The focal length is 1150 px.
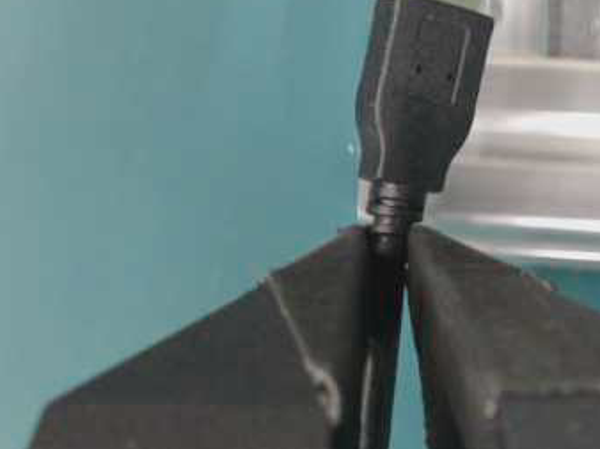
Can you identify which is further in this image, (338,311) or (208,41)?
(208,41)

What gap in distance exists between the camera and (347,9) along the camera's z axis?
9.18 inches

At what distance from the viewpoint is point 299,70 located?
0.230m

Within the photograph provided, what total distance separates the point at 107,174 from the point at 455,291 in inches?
4.88

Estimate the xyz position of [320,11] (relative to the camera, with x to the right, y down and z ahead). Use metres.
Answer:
(0.004, -0.043, 0.233)

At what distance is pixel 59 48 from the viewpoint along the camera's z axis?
0.770 ft

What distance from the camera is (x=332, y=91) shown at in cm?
22.9

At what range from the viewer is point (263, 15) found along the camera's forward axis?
0.234 metres

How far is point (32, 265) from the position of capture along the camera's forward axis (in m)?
0.223

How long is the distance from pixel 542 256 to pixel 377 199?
0.062 m

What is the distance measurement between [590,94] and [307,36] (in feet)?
0.205

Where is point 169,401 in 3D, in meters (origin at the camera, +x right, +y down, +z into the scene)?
(-0.009, 0.013, 0.082)

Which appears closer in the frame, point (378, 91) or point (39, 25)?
point (378, 91)

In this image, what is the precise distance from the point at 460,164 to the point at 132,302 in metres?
0.069

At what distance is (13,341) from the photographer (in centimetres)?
21.9

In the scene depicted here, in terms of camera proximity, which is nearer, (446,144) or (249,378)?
(249,378)

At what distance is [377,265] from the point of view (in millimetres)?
157
